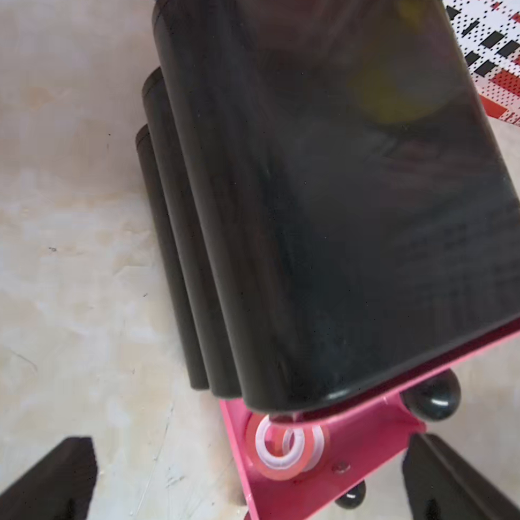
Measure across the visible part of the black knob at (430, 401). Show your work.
Actual size: about 2.8 cm
Endpoints: (410, 411), (460, 387)
Apparent size = sqrt((460 - 410)^2 + (411 - 387)^2) = 55 px
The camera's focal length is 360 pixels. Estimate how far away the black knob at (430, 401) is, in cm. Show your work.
Distance = focal length * actual size / apparent size = 360 * 2.8 / 55 = 18.3 cm
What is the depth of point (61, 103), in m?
0.312
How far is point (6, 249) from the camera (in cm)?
27.0
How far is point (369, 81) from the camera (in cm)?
18.3
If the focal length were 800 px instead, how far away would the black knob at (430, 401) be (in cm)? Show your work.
Distance = focal length * actual size / apparent size = 800 * 2.8 / 55 = 40.7 cm
